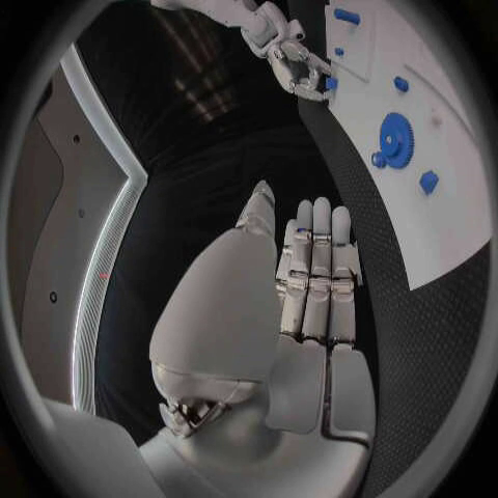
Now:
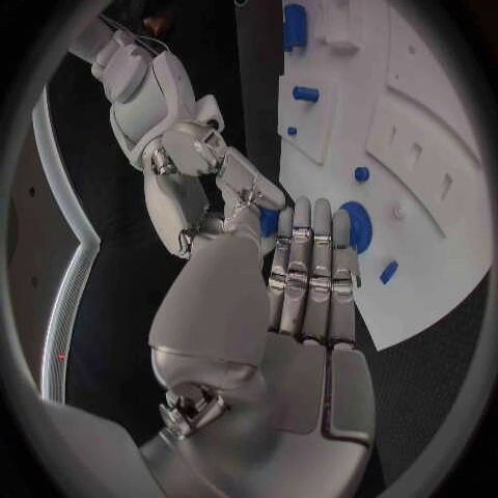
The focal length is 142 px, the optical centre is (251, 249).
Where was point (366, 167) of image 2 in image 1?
[405, 79]
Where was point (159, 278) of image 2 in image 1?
[205, 204]
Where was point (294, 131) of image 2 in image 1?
[341, 52]
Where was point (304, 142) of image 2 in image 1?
[351, 62]
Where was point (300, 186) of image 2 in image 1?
[348, 107]
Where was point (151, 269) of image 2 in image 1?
[198, 196]
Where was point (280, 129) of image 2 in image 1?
[329, 52]
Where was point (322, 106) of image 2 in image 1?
[364, 26]
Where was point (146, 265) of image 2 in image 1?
[193, 192]
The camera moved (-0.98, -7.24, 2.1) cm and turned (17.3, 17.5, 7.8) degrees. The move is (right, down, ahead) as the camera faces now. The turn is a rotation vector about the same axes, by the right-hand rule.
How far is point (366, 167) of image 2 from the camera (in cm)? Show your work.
Match in image 1: (405, 79)
Lens distortion: too large to triangulate
Depth by eye ≈ 12.5 cm
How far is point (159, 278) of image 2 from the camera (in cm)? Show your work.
Match in image 1: (205, 204)
Lens distortion: too large to triangulate
Depth by eye ≈ 82.7 cm
